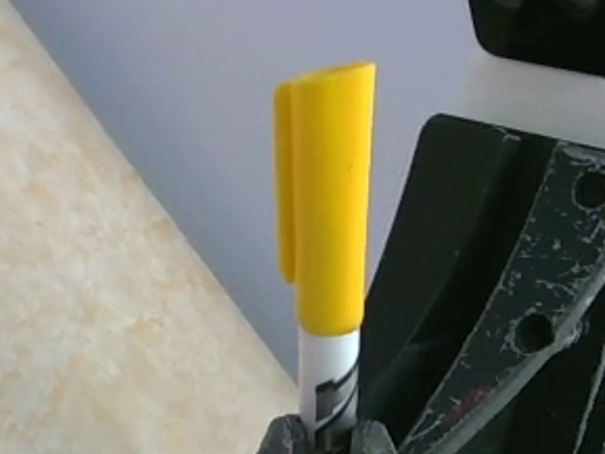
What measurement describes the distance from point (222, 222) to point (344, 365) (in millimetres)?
683

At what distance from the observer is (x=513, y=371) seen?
0.159 meters

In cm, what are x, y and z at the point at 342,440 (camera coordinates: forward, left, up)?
(13.7, -0.7, -3.6)

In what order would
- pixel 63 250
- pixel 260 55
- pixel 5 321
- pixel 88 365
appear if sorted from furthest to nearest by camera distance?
pixel 260 55 > pixel 63 250 > pixel 88 365 > pixel 5 321

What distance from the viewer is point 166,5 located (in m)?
0.786

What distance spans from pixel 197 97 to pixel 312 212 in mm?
690

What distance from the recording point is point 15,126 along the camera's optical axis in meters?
0.659

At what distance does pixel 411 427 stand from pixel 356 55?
2.009 ft

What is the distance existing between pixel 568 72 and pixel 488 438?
0.087 m

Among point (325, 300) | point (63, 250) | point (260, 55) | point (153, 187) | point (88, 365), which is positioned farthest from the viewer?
point (153, 187)

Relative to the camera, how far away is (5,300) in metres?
0.532

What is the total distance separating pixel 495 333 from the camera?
0.165 m

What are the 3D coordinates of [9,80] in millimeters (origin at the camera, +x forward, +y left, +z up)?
(694, 239, 117)

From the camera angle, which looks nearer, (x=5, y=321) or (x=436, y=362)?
(x=436, y=362)

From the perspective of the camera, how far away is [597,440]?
180 mm

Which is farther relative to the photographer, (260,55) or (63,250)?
(260,55)

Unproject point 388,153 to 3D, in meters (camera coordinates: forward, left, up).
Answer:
(0.752, -0.078, 0.064)

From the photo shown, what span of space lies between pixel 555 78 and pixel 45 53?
0.649 m

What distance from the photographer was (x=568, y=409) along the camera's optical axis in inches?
6.94

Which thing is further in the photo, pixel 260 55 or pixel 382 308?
pixel 260 55

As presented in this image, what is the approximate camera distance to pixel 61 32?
0.818 metres

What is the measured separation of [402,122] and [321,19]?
0.115 metres

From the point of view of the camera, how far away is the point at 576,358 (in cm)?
17.6
